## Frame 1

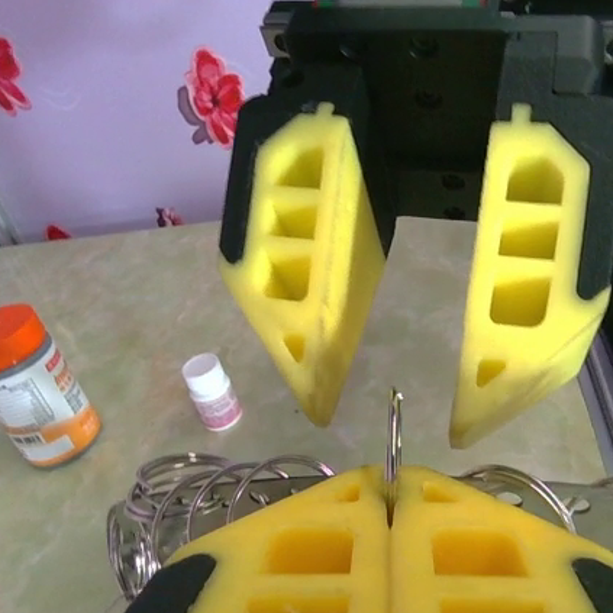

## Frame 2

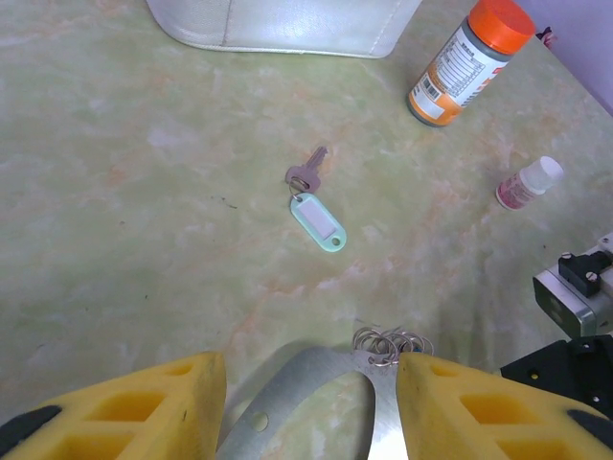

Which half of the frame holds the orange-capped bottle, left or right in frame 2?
right
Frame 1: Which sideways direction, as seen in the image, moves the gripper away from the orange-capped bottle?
right
